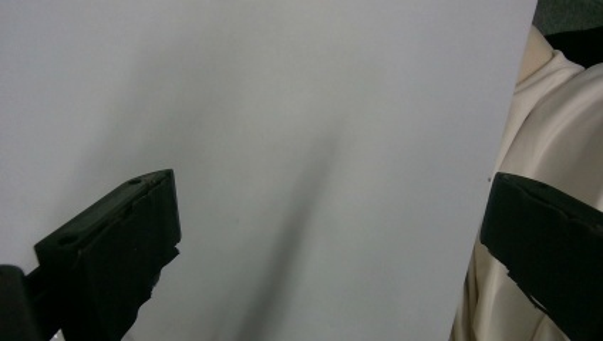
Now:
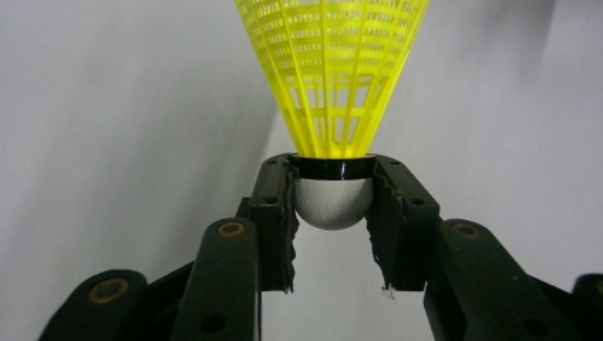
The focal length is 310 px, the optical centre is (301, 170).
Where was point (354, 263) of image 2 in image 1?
[256, 77]
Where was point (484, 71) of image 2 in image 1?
out of view
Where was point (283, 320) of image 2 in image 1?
[183, 112]
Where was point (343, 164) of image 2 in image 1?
out of view
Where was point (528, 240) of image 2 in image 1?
[428, 88]
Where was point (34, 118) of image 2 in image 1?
out of view
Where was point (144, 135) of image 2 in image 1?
out of view
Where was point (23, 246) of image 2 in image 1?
out of view
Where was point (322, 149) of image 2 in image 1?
out of view
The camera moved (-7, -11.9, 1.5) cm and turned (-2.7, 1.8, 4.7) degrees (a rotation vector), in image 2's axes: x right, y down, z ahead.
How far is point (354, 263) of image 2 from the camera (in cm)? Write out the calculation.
Match in image 1: (256, 77)
Lens distortion: small
Without the rotation = (256, 77) rotated by (2.7, -1.8, -4.7) degrees = (237, 65)
Disparity in y = 65 - 263 = -198 px
Pixels from centre = 65 - 170 = -105 px
Depth = (focal length * move down - pixels from centre * move ahead) / disparity = (310 * (-11.9) - (-105) * 1.5) / (-198) = (-3689 - (-157.5)) / (-198) = -3531.5 / (-198) = 17.8 cm
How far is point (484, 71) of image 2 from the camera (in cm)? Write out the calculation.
Match in image 1: out of view, so can't triangulate
Estimated depth: about 20.4 cm
